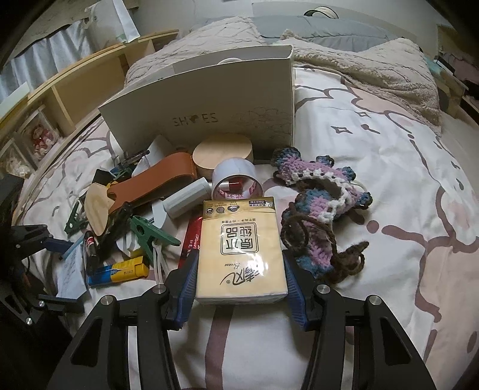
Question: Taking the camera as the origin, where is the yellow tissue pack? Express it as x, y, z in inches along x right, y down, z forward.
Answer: 0.0, 1.3, 4.1

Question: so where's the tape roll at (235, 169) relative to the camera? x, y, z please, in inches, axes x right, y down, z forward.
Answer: -0.2, -1.1, 5.7

